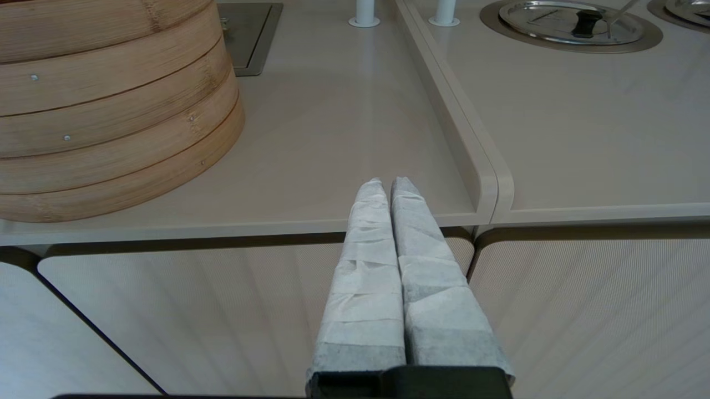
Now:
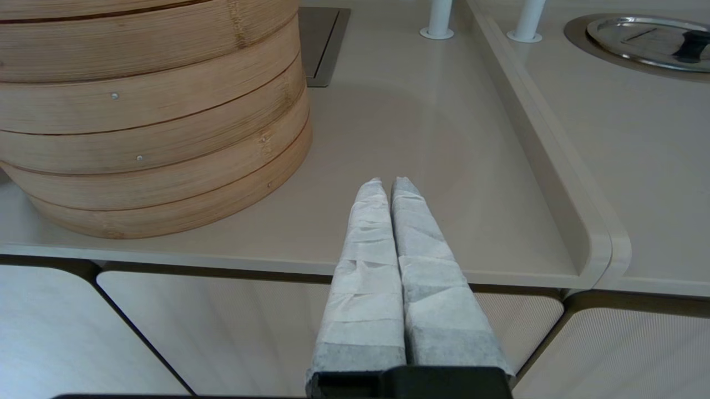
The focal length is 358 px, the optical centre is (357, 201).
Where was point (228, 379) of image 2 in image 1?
[188, 363]
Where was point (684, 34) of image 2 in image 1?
[577, 13]
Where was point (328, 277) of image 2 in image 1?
[264, 239]
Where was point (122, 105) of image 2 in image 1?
[44, 86]
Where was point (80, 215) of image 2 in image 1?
[12, 201]
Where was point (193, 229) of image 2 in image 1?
[131, 207]
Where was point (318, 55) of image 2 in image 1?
[251, 47]
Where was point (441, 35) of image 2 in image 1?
[368, 23]
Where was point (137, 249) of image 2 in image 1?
[76, 229]
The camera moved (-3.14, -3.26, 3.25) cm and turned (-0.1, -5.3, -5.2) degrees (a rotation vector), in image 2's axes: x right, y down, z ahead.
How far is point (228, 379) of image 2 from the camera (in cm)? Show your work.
In image 1: (188, 363)
Lens distortion: small
Corrected for the turn = (188, 363) rotated by (0.1, 5.3, 5.2) degrees = (214, 342)
Parallax in y = 342 − 379 = -37 px
Pixels from centre = 342 − 201 = 141 px
Depth = (focal length × move down − pixels from centre × move ahead) ÷ parallax = (358 × (-3.26) − 141 × 3.25) ÷ (-37) = (-1167.08 − 458.25) ÷ (-37) = -1625.33 ÷ (-37) = 43.9 cm
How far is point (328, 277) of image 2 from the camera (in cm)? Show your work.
In image 1: (264, 239)
Lens distortion: small
Corrected for the turn = (264, 239) rotated by (0.1, 5.3, 5.2) degrees = (296, 231)
Parallax in y = 231 − 277 = -46 px
Pixels from centre = 231 − 201 = 30 px
Depth = (focal length × move down − pixels from centre × move ahead) ÷ parallax = (358 × (-3.26) − 30 × 3.25) ÷ (-46) = (-1167.08 − 97.5) ÷ (-46) = -1264.58 ÷ (-46) = 27.5 cm
